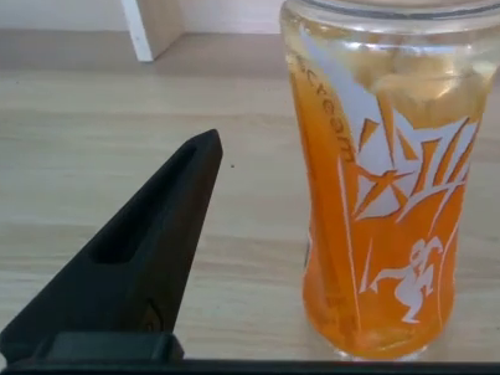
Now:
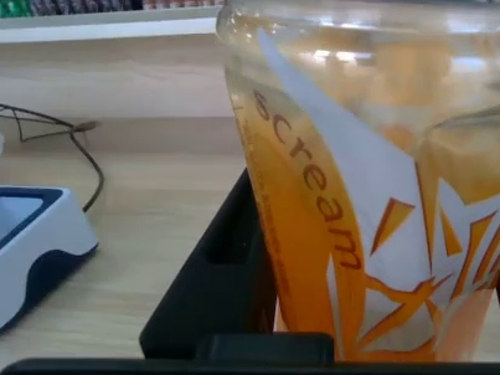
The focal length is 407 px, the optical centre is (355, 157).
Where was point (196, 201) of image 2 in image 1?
[60, 126]
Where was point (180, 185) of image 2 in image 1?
[42, 107]
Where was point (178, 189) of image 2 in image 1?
[37, 111]
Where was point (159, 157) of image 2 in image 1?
[20, 74]
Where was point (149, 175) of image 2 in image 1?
[2, 95]
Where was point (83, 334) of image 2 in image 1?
out of view
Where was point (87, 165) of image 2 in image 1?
out of view
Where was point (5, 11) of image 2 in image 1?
out of view
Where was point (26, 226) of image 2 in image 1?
out of view
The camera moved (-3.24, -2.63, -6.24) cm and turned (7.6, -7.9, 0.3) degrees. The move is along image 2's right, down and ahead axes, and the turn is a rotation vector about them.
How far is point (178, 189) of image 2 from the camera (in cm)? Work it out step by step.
Match in image 1: (37, 111)
Lens distortion: small
With the camera's turn undone = (37, 111) rotated by (-7.6, 7.9, -0.3) degrees = (120, 168)
Parallax in x = 120 - 178 = -58 px
Pixels from centre = 120 - 355 = -235 px
Depth = (focal length * move right - pixels from centre * move ahead) / parallax = (407 * (-3.24) - (-235) * (-6.24)) / (-58) = (-1318.68 - 1466.4) / (-58) = -2785.08 / (-58) = 48.0 cm
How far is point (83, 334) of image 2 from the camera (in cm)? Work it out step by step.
Match in image 1: out of view, so can't triangulate
Estimated depth ≈ 29.7 cm
